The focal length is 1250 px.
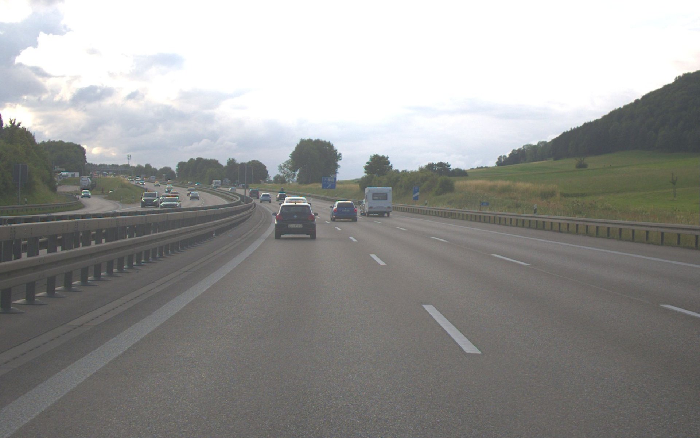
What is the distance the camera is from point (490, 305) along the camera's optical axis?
19.5m

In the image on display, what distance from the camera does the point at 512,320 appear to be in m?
17.1

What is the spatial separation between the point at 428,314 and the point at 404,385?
23.8 feet

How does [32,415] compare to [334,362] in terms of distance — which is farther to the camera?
[334,362]

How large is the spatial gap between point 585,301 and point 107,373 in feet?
35.6

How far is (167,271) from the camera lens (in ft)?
90.7

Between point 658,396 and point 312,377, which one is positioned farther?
point 312,377

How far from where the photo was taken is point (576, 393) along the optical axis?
1041 cm

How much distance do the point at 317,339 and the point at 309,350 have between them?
1.08m

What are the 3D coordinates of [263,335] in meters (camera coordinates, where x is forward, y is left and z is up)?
(14.91, 1.01, -1.44)

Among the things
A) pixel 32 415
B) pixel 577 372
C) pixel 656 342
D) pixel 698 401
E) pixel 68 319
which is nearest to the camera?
pixel 32 415

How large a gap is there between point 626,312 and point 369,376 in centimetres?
804

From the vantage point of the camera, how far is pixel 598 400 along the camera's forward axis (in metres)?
10.1

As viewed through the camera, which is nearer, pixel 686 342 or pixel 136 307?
pixel 686 342

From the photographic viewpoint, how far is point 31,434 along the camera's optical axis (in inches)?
331

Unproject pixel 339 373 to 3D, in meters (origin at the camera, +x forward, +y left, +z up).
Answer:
(11.54, 0.08, -1.46)

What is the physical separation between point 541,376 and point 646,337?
155 inches

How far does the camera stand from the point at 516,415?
933cm

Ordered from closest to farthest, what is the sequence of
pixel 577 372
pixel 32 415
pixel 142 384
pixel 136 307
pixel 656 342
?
pixel 32 415, pixel 142 384, pixel 577 372, pixel 656 342, pixel 136 307

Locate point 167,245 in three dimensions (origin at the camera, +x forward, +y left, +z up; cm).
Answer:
(2796, 404, -69)

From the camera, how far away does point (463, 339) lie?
1454 cm

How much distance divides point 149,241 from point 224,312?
9.04m

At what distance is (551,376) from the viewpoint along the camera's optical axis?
11446mm
